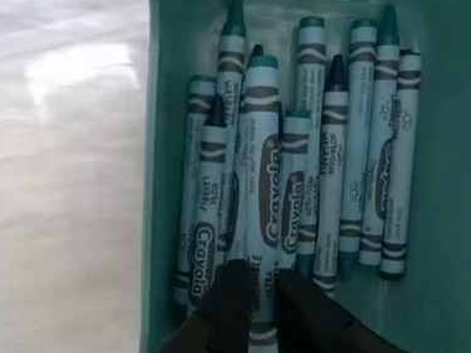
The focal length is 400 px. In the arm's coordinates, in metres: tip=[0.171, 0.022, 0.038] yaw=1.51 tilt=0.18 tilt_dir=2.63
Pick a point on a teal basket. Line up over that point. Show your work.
Teal basket: at (470, 178)
Going straight down, the gripper lands at: (244, 240)
Error right in the picture ≈ 0.066 m
Error up in the picture ≈ 0.027 m
Picture right, in the arm's axes = (cos(yaw), sin(yaw)) = (cos(1.51), sin(1.51)) = (0.061, 0.998)
Picture up, in the arm's axes = (-sin(yaw), cos(yaw)) = (-0.998, 0.061)
Move = error right × picture right + error up × picture up = 0.066 × (0.061, 0.998) + 0.027 × (-0.998, 0.061) = (-0.023, 0.068) m
Target = tip + move = (0.171, 0.022) + (-0.023, 0.068) = (0.148, 0.090) m
Length of the move = √((-0.023)² + 0.068²) = 0.072 m
Lined up to begin with (within 0.02 m)? 0.072 ≥ 0.02, so no
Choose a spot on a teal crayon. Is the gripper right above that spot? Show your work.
Teal crayon: at (258, 228)
Going straight down, the gripper lands at: (244, 240)
Error right in the picture ≈ 0.000 m
Error up in the picture ≈ 0.012 m
Picture right, in the arm's axes = (cos(yaw), sin(yaw)) = (cos(1.51), sin(1.51)) = (0.061, 0.998)
Picture up, in the arm's axes = (-sin(yaw), cos(yaw)) = (-0.998, 0.061)
Move = error right × picture right + error up × picture up = 0.000 × (0.061, 0.998) + 0.012 × (-0.998, 0.061) = (-0.012, 0.001) m
Target = tip + move = (0.171, 0.022) + (-0.012, 0.001) = (0.159, 0.023) m
Length of the move = √((-0.012)² + 0.001²) = 0.012 m
Lined up (within 0.02 m)? 0.012 < 0.02, so yes
